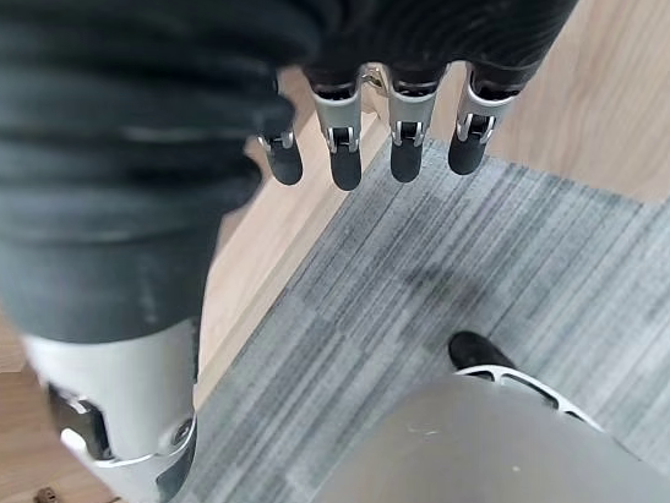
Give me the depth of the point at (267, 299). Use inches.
26.2 in
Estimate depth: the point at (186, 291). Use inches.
2.4 in
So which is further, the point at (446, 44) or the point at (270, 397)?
the point at (270, 397)
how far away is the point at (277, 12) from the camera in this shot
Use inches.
1.9 in
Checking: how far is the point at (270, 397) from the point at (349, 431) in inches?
5.8 in
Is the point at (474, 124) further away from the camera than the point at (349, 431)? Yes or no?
no
